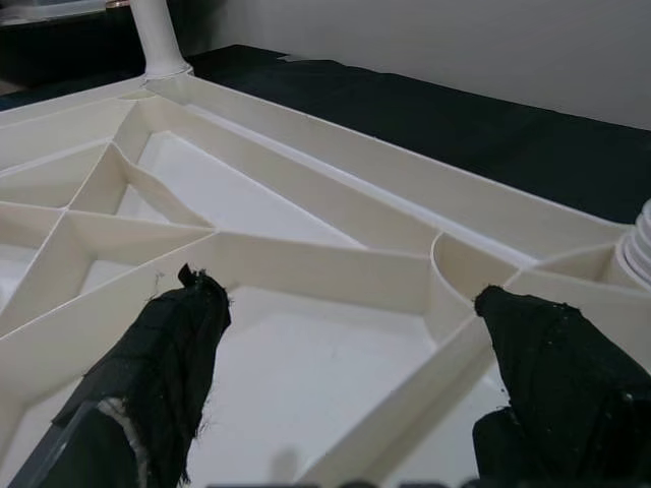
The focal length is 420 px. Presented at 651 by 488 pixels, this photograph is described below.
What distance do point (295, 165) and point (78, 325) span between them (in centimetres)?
15.7

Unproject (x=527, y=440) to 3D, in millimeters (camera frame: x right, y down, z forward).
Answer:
(39, 39, 81)

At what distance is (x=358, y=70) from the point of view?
53.5 centimetres

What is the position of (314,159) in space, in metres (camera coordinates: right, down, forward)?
(-0.011, -0.062, 0.311)

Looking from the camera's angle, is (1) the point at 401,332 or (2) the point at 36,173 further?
(2) the point at 36,173

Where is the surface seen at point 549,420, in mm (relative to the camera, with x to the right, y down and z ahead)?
(40, 32, 75)

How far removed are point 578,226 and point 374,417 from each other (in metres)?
0.139

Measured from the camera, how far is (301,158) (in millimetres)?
311

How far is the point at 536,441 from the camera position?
78 mm

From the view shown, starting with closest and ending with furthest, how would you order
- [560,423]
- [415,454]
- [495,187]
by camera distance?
[560,423] < [415,454] < [495,187]

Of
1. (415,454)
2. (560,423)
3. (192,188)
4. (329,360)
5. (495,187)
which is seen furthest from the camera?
(192,188)

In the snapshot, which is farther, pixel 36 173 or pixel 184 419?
pixel 36 173

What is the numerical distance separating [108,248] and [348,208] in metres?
0.138

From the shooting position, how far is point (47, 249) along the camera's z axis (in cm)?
20.4

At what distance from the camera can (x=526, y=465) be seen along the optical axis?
0.258 feet

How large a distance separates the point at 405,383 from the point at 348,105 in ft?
1.172

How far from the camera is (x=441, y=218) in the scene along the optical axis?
0.821ft

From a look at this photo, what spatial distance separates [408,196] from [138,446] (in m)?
0.224

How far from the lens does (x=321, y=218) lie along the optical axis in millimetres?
262

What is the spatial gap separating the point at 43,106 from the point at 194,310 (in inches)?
16.26

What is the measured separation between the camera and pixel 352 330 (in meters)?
0.186

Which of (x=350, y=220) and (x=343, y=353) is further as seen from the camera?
(x=350, y=220)

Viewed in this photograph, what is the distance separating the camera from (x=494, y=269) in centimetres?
19.1
